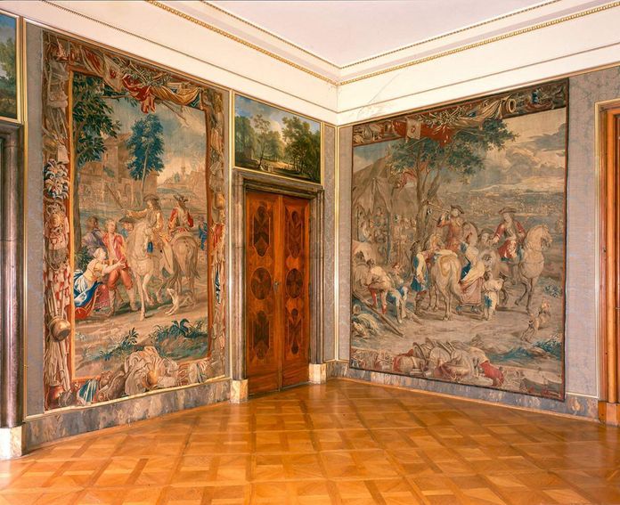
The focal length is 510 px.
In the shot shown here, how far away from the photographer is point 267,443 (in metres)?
4.89

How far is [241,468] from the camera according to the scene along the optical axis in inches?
166

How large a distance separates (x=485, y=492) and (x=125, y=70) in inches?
205

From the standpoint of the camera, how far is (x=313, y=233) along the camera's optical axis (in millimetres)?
7789

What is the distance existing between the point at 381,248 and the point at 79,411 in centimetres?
449

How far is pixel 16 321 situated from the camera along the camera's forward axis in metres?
4.47

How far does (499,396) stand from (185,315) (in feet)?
13.0

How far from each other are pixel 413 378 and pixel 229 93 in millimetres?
4563

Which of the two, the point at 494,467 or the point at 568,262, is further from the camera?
the point at 568,262

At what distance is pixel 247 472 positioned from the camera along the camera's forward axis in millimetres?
4141

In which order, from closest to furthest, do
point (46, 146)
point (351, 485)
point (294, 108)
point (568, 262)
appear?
point (351, 485) < point (46, 146) < point (568, 262) < point (294, 108)

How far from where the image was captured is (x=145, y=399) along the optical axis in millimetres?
5539

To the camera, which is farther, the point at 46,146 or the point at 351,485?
the point at 46,146

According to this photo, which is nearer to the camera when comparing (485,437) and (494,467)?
(494,467)

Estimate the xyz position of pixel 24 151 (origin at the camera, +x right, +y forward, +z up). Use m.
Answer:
(-2.58, 4.61, 0.91)

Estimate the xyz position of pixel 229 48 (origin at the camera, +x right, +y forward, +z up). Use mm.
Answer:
(-1022, 6469, 2585)

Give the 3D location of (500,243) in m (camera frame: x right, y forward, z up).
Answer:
(2.39, 6.41, 0.11)

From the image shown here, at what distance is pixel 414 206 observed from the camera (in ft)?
23.7

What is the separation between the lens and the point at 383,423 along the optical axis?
5.55 m

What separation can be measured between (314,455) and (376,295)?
11.2 feet

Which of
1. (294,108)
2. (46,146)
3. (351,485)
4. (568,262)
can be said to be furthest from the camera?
(294,108)

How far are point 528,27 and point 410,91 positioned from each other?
5.58ft

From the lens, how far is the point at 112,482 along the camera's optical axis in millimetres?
3953
